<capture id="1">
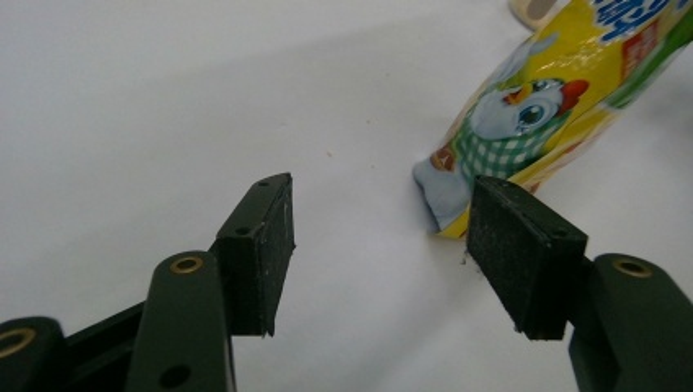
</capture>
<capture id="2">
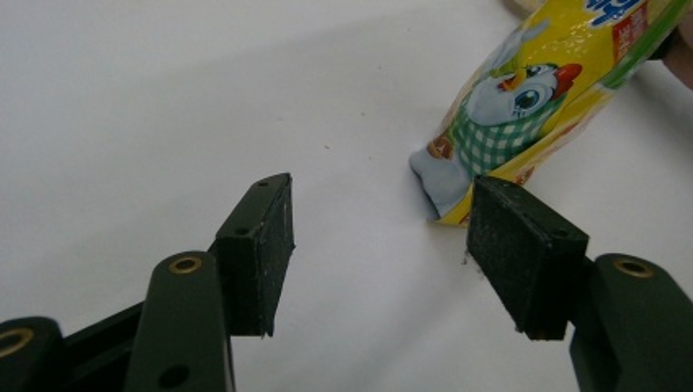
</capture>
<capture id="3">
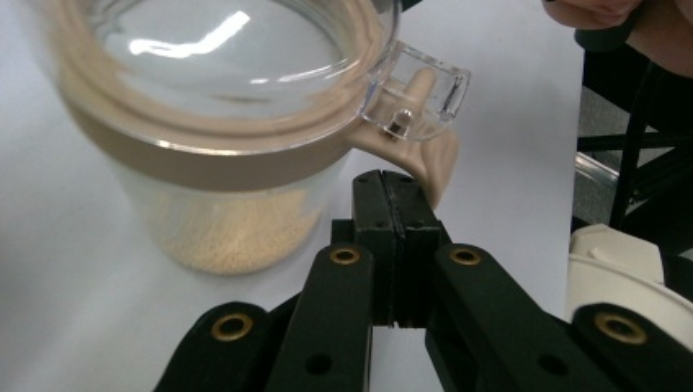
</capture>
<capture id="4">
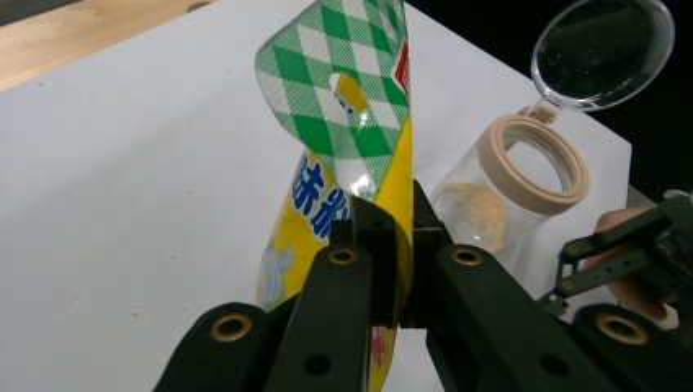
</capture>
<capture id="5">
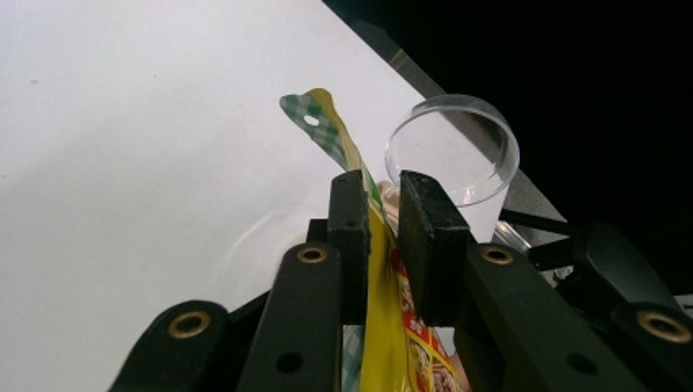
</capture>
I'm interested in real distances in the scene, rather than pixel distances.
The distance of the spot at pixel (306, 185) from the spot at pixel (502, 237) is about 137.2 cm.
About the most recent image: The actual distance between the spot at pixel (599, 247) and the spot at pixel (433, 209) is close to 39.5 cm.
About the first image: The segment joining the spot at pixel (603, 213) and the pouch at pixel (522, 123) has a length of 14.8 cm.
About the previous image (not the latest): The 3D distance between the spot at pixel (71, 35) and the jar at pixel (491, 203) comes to 40.2 cm.
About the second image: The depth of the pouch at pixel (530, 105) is 14.5 cm.
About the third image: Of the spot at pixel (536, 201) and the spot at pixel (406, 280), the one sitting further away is the spot at pixel (536, 201).
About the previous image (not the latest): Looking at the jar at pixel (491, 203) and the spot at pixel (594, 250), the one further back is the jar at pixel (491, 203).
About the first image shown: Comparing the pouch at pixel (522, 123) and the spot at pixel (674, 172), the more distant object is the spot at pixel (674, 172).
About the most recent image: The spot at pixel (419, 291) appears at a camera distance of 8.8 cm.
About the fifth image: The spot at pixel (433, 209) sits 8.8 cm from the camera.
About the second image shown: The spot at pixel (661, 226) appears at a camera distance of 24.9 cm.
